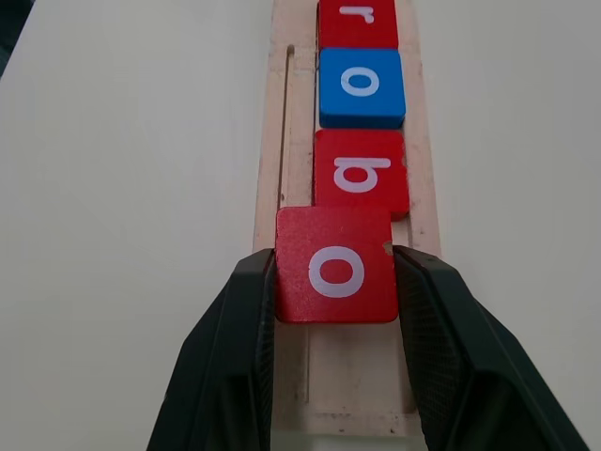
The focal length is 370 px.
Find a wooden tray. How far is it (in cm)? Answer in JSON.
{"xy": [341, 382], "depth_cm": 9.8}
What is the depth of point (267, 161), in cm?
12.3
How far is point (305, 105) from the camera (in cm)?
12.8
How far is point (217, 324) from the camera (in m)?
0.068
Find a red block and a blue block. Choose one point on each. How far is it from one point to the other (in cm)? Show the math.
Red block: pixel (334, 262), depth ≈ 9.2 cm
Blue block: pixel (362, 94), depth ≈ 11.6 cm
Gap in the image plane ≈ 5.2 cm
Depth gap = 11.6 − 9.2 = 2.4 cm
Total distance = √(gap in the image plane² + depth gap²) = √(5.2² + 2.4²) = 5.7 cm
